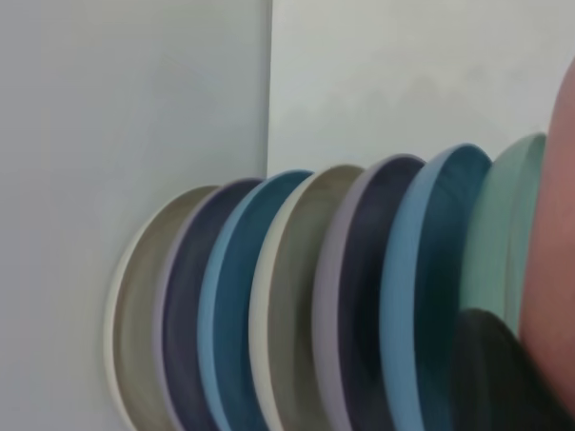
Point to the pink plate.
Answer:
(563,262)

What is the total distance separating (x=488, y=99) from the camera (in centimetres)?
39.0

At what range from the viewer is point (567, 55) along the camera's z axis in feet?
1.169

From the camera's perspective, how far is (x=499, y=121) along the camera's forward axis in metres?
0.384

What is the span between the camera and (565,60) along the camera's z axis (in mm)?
357

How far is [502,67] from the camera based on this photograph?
0.385 metres

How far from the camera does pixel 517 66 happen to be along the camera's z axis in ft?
1.239
